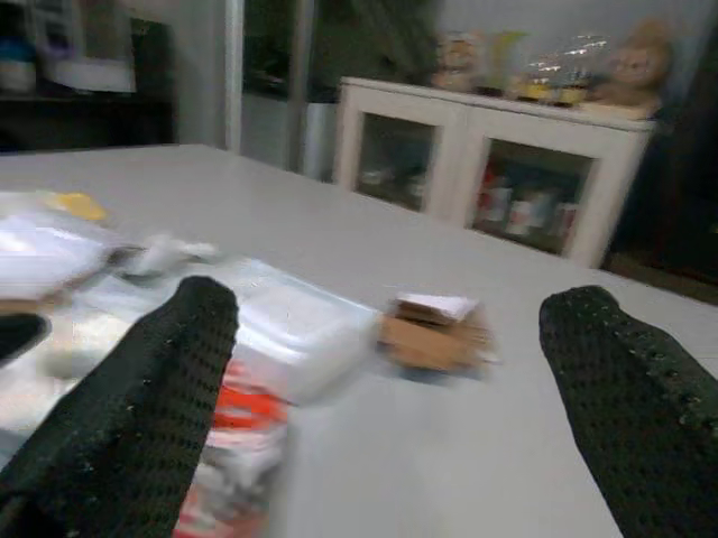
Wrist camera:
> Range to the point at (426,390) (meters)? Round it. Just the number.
0.33
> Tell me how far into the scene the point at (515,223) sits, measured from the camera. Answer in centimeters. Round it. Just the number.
106
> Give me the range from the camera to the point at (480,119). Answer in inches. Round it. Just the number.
39
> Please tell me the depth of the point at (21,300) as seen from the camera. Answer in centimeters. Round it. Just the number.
35
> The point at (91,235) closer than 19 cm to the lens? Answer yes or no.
No.
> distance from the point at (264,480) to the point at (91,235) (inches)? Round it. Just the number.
11
